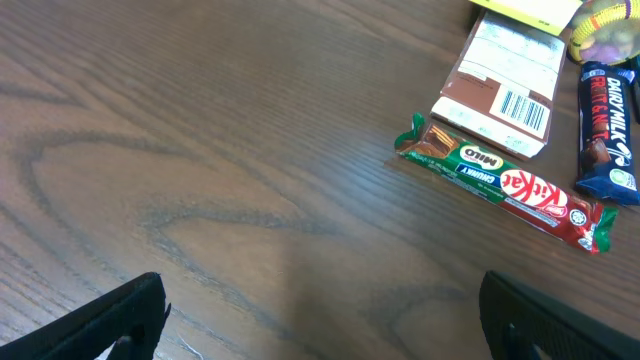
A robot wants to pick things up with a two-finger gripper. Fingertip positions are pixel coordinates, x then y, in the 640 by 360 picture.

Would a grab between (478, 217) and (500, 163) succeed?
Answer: Yes

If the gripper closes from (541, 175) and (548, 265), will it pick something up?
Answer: Yes

